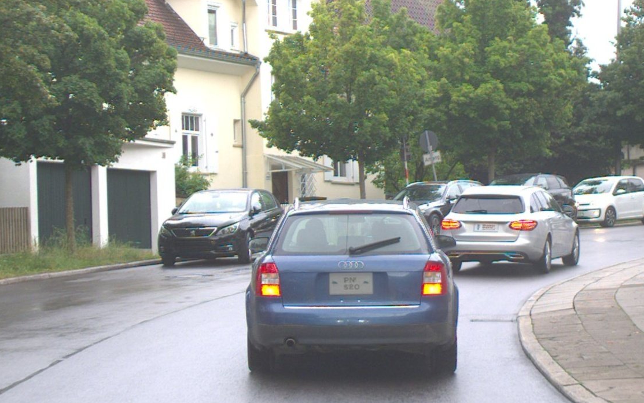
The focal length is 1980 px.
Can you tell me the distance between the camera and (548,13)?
2316 inches

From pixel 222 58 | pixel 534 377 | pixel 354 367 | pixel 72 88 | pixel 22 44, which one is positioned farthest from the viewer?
pixel 222 58

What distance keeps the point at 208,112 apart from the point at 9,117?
64.6 feet

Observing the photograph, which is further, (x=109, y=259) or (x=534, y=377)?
(x=109, y=259)

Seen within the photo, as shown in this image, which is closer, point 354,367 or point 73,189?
point 354,367

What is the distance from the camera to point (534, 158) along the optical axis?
2624 inches

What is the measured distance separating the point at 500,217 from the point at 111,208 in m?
16.5

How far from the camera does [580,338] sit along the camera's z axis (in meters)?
19.4

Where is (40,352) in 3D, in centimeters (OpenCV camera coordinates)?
(-267, 143, 1879)

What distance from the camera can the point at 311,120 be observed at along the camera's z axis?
50543 millimetres

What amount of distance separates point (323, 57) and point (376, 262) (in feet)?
121

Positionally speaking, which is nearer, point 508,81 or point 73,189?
point 73,189

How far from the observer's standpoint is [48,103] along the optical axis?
112 feet

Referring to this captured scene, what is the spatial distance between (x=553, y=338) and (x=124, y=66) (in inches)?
731

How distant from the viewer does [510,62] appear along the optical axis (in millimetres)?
56433

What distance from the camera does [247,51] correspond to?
56941 mm

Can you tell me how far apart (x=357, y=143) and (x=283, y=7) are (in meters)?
8.05

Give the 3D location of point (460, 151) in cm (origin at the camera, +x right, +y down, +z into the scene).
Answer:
(384, -139, 5516)

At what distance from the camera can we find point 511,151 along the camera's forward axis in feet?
191

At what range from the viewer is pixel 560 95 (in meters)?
57.8

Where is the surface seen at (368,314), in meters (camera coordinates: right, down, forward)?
(0.35, 0.86, 15.20)

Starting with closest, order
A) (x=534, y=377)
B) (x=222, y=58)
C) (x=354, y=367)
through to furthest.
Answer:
1. (x=354, y=367)
2. (x=534, y=377)
3. (x=222, y=58)

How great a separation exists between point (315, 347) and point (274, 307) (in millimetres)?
451
